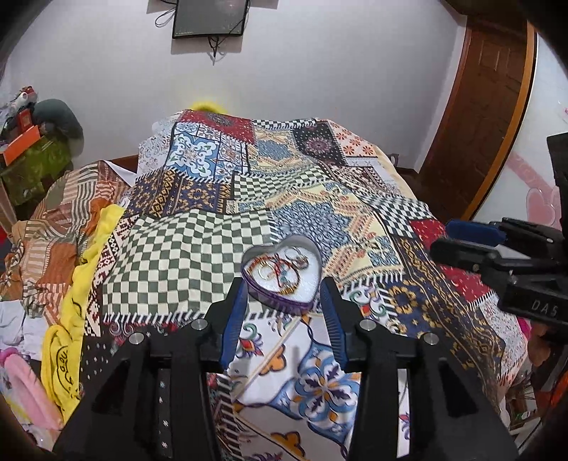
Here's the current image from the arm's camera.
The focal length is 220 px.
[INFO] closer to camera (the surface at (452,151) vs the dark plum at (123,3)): dark plum not found
[INFO] the surface at (228,87)–the surface at (225,130) distance: 30.0 inches
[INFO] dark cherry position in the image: no dark cherry visible
[INFO] camera depth of the surface at (432,238): 13.8 inches
